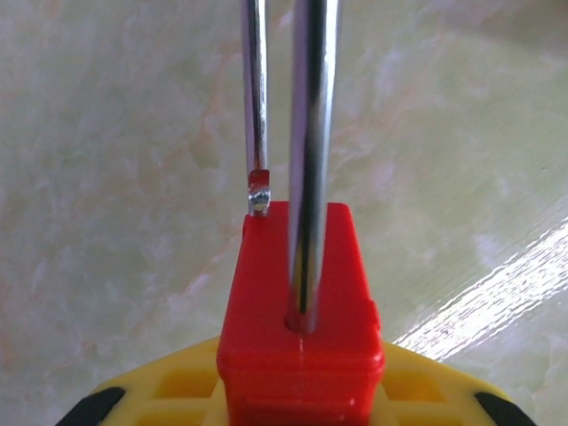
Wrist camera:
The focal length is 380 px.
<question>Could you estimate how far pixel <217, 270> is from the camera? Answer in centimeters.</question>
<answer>Pixel <217, 270> sits about 21.6 centimeters away.</answer>
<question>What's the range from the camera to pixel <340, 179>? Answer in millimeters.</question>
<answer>Roughly 186 millimeters.</answer>
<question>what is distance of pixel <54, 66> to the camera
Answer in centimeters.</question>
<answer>It's 22.9 centimeters away.</answer>
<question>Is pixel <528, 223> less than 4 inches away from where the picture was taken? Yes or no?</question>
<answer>No.</answer>
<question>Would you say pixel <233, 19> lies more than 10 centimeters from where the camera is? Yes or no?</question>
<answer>Yes.</answer>
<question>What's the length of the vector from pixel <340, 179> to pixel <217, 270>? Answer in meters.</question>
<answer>Estimated: 0.087 meters.</answer>
